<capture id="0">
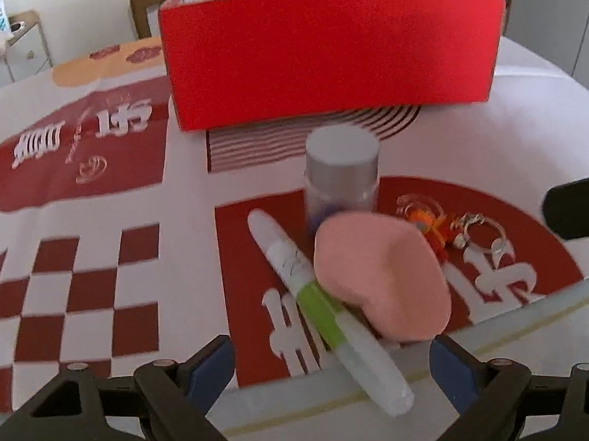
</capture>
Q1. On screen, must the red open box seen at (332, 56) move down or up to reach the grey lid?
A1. down

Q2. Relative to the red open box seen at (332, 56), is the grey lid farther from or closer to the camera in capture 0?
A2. closer

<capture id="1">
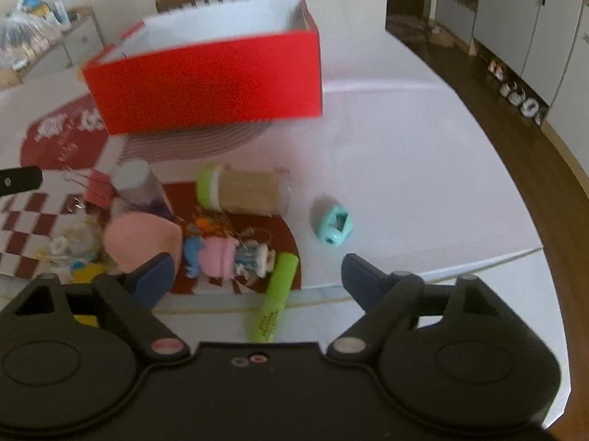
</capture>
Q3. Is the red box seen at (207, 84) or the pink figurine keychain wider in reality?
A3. red box

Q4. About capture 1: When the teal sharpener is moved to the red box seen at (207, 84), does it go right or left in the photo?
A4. left

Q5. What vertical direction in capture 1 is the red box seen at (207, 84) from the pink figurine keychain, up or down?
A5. up

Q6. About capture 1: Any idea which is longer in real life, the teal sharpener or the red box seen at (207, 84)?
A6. red box

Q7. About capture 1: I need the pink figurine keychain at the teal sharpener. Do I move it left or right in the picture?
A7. right

